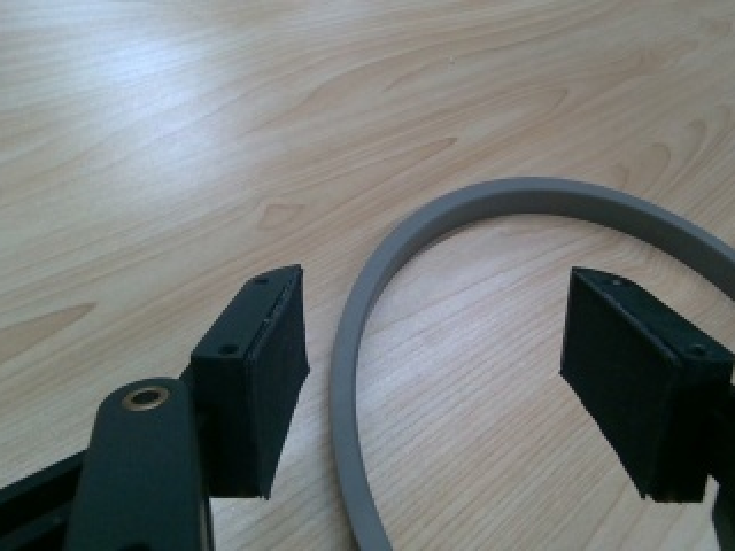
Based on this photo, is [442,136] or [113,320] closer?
[113,320]

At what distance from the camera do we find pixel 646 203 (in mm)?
223

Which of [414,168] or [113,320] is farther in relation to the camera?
[414,168]

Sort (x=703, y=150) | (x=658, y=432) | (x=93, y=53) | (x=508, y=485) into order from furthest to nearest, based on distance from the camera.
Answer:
(x=703, y=150), (x=93, y=53), (x=508, y=485), (x=658, y=432)

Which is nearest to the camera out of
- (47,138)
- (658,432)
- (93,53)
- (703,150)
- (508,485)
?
(658,432)

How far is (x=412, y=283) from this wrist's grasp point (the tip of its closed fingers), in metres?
0.08

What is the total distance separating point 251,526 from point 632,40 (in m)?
0.39

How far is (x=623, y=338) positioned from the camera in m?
0.08

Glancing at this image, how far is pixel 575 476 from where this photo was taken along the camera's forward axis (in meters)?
0.16

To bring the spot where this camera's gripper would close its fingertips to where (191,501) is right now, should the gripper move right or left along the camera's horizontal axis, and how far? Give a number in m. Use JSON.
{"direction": "left", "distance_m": 0.034}

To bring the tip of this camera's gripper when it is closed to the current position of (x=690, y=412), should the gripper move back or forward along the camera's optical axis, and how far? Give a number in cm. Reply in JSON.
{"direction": "back", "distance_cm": 4.5}

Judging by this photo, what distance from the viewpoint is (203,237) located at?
191 millimetres

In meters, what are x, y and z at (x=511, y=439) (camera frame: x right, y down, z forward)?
(0.048, 0.055, 0.164)

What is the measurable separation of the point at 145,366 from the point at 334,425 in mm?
63

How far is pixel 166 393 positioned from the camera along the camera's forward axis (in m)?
0.07

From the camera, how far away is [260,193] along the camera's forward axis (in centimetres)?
20.8

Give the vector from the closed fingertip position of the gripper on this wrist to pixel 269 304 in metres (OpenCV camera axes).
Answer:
(-0.032, -0.003, -0.027)

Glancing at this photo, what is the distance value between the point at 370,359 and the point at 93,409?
8.6cm

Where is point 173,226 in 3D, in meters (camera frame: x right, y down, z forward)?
(-0.073, -0.019, 0.192)

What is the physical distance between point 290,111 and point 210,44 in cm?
6.4

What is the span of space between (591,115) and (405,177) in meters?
0.13

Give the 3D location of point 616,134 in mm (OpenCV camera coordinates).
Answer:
(142, -81, 276)

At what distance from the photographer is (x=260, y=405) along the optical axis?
0.07 m

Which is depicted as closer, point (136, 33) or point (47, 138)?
point (47, 138)

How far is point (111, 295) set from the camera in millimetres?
172

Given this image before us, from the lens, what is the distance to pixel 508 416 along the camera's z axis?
169 millimetres

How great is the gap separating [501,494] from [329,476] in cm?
5.4
